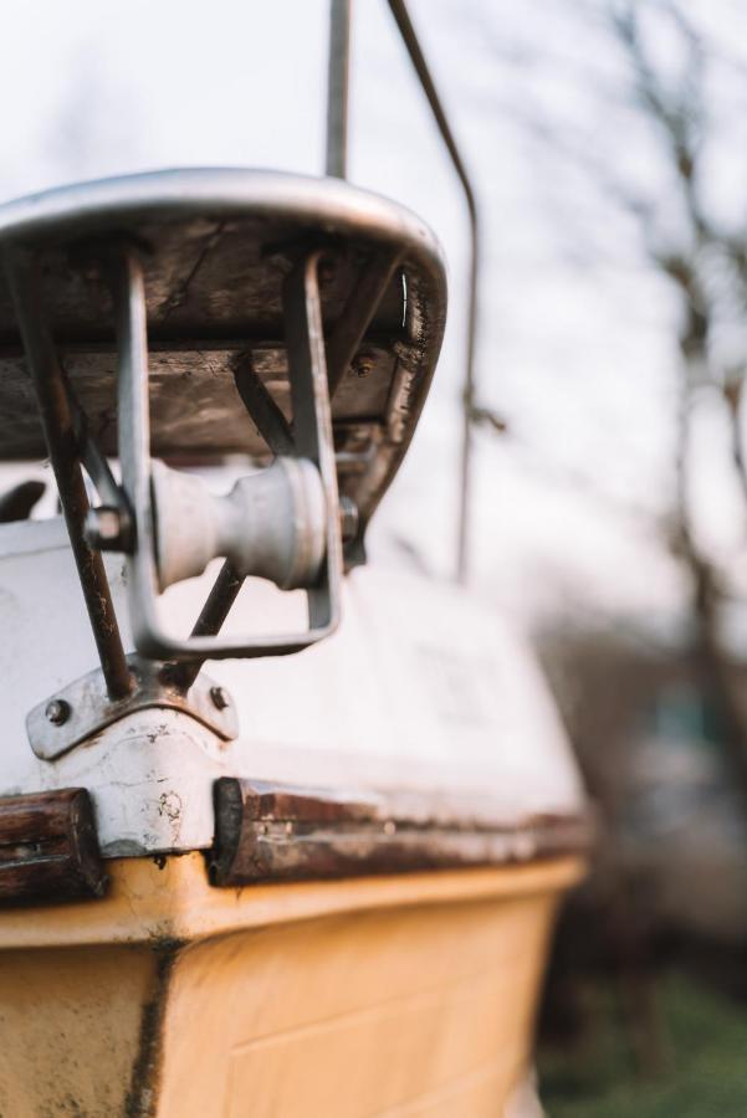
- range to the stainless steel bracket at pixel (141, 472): 34.0 inches
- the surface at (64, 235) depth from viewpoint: 34.3 inches
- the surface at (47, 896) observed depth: 38.3 inches
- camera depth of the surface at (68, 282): 36.3 inches
